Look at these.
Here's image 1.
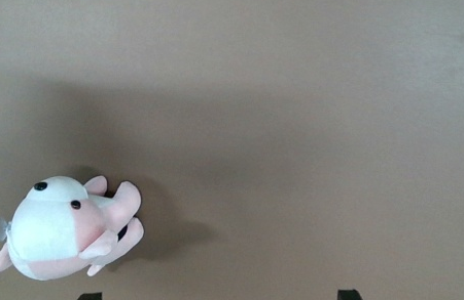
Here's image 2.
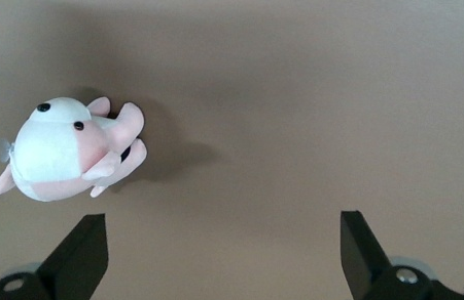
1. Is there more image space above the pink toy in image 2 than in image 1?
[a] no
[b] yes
[a]
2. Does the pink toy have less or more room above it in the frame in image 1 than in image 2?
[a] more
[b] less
[a]
